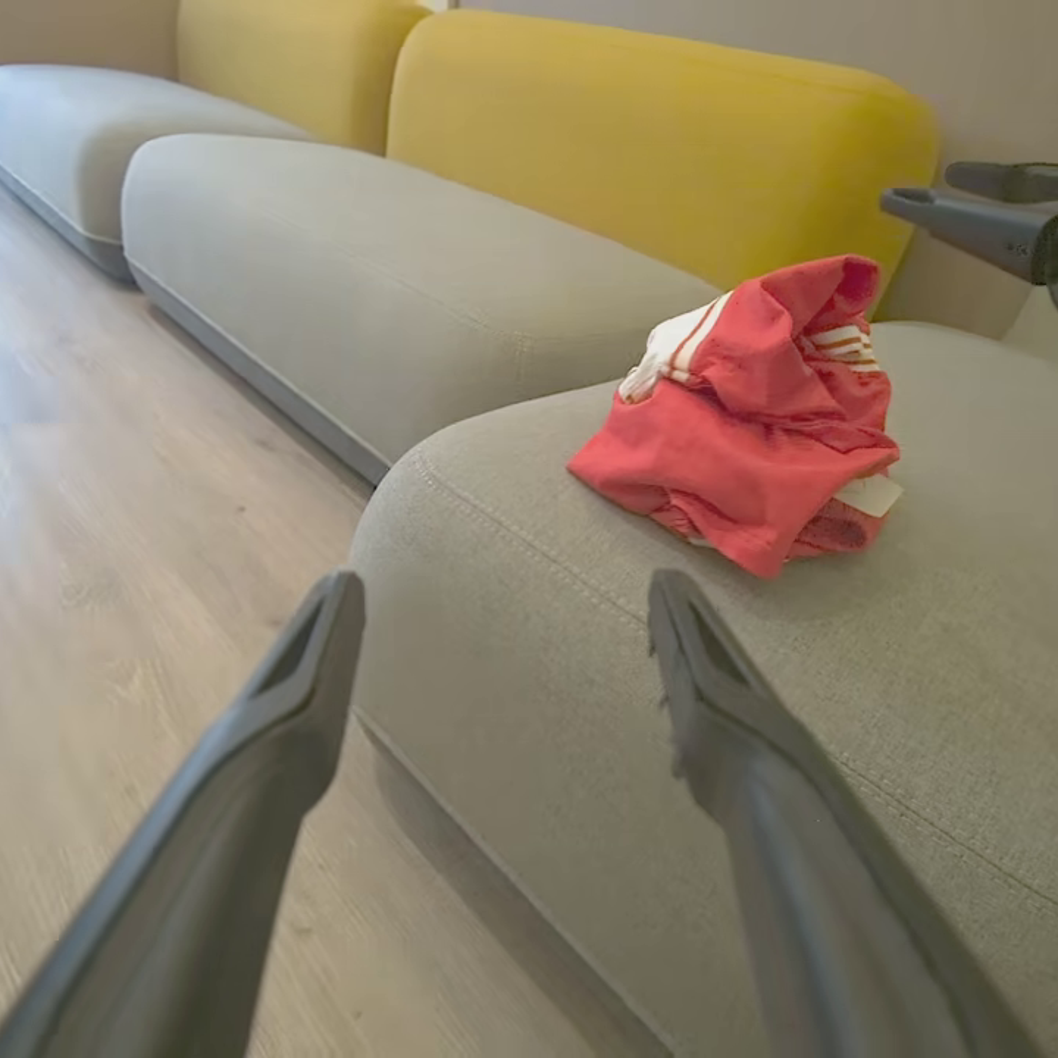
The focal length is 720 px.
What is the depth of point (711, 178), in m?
1.158
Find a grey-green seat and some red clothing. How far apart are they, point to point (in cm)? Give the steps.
Grey-green seat: pixel (985, 634), depth ≈ 39.0 cm
Red clothing: pixel (750, 428), depth ≈ 40.0 cm
Offset across the image ≈ 17.2 cm
Depth offset = 40.0 - 39.0 = 1.0 cm
Straight-line distance = √(offset across the image² + depth offset²) = √(17.2² + 1.0²) = 17.2 cm
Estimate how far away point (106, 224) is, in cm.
153.4
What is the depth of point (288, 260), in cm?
102.4
